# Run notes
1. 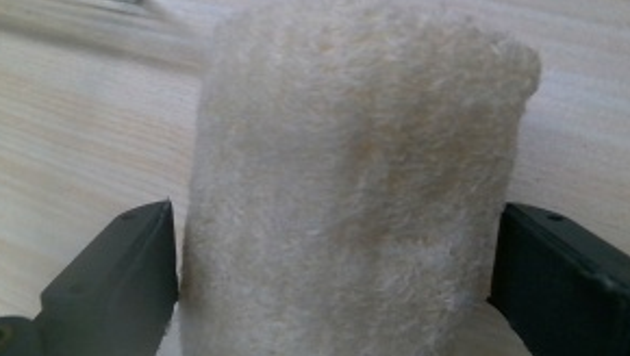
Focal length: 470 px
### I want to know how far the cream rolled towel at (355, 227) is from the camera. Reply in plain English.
Close to 7.5 cm.

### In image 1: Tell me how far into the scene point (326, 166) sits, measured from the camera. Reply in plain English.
Its depth is about 7.3 cm.

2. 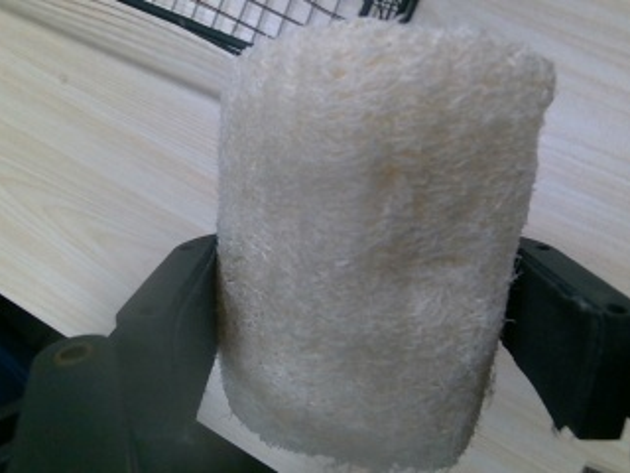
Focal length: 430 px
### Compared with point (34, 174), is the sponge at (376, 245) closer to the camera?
yes

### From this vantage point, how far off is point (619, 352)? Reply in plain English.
It's 6.7 cm away.

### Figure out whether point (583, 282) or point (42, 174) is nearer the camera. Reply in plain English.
Point (583, 282) is closer.

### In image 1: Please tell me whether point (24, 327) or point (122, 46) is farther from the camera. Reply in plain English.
It would be point (122, 46).

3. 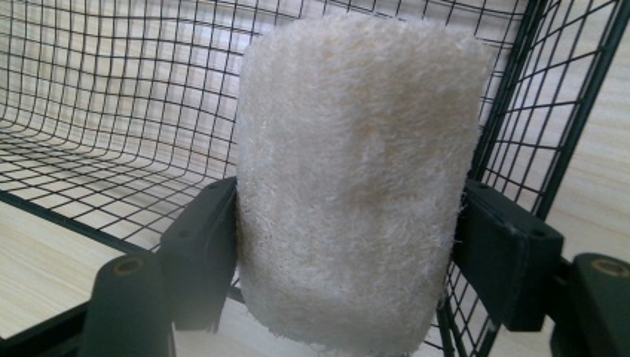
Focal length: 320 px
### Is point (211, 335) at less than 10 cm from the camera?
no

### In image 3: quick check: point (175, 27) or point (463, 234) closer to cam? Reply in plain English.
Point (463, 234) is nearer.

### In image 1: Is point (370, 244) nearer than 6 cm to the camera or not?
no

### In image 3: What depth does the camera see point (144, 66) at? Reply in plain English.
That's 20.9 cm.

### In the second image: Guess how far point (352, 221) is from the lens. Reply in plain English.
Somewhere near 6.5 cm.

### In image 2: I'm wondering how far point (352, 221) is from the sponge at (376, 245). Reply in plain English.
Looks like 0.5 cm.

